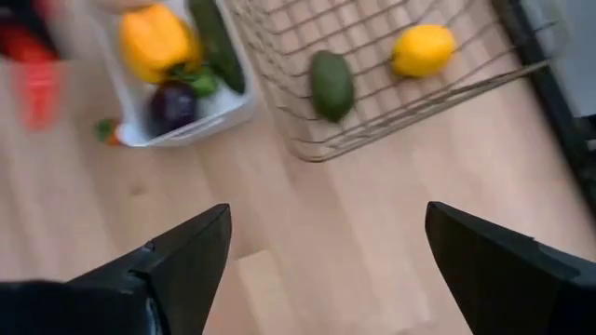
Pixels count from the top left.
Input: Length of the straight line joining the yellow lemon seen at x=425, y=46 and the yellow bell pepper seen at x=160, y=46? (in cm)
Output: 26cm
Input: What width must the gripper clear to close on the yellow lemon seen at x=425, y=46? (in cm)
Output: 6cm
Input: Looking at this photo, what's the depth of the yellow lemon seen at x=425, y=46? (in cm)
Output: 30cm
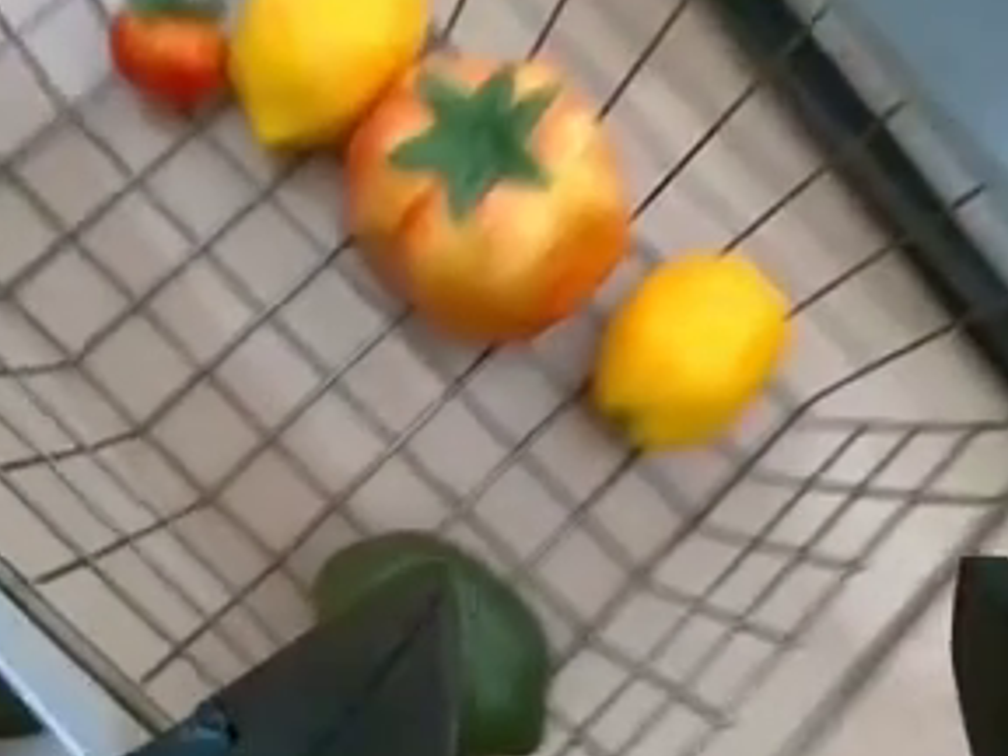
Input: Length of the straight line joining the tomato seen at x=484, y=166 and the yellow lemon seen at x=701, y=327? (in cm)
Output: 8cm
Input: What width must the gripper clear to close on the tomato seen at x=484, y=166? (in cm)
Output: 8cm
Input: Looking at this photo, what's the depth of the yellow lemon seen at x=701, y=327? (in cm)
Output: 32cm
